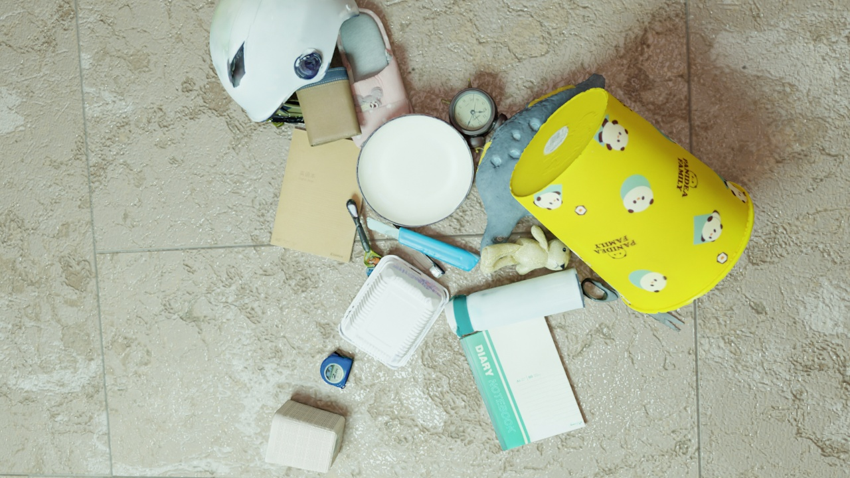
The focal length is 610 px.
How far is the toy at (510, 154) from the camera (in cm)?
96.5
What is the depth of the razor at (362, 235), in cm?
104.7
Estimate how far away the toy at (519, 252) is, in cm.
97.8
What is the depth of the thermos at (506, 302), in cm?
100.2
